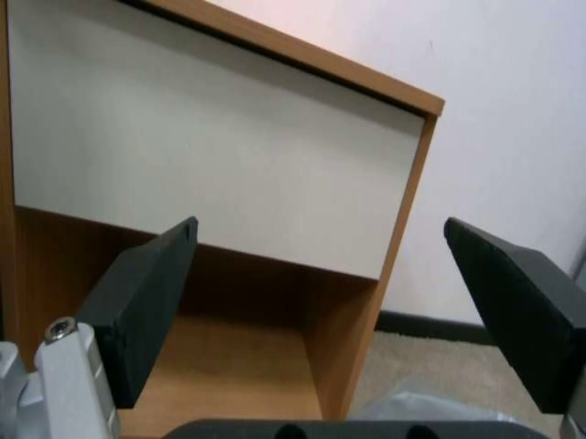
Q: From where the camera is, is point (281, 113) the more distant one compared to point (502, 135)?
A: no
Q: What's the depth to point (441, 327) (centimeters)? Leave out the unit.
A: 86
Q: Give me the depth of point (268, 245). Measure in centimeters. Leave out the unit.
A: 31
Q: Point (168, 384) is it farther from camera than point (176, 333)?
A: no
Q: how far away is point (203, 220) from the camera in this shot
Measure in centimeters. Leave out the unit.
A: 29
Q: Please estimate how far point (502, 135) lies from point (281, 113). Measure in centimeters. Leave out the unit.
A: 68
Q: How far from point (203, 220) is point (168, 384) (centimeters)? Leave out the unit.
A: 24
